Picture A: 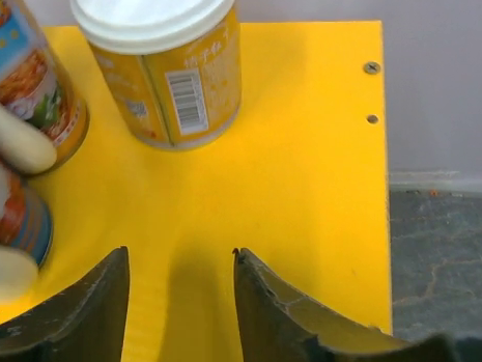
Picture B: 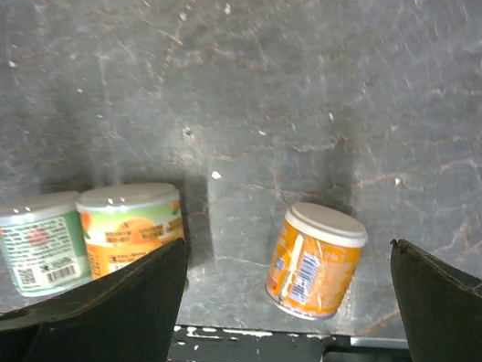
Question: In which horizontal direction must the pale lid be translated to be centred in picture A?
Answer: right

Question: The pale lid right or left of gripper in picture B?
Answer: right

